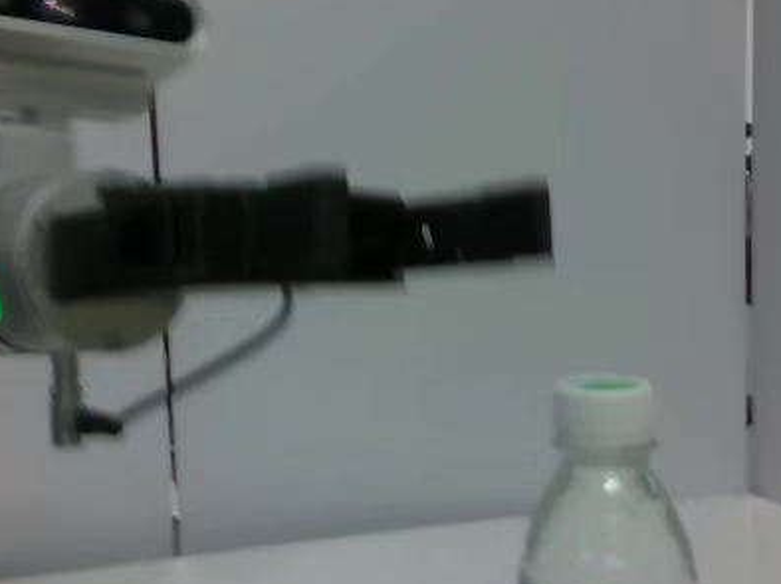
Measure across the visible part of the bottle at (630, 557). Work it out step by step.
Actual span ~ 5.2 cm
Edge pixels: (524, 557), (690, 557)
Apparent span = 690 - 524 = 166 px
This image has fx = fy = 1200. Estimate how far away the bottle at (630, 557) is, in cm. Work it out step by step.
Depth = focal length * actual span / apparent span = 1200 * 5.2 / 166 = 37.6 cm
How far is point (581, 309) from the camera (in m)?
0.812
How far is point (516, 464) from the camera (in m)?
0.815
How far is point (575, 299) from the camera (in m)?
0.810
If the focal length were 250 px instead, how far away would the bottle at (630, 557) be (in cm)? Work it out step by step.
Depth = focal length * actual span / apparent span = 250 * 5.2 / 166 = 7.8 cm
